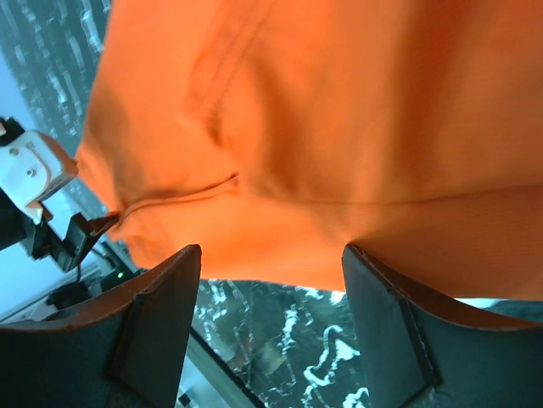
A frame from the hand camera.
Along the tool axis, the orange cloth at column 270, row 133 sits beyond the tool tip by 32 mm.
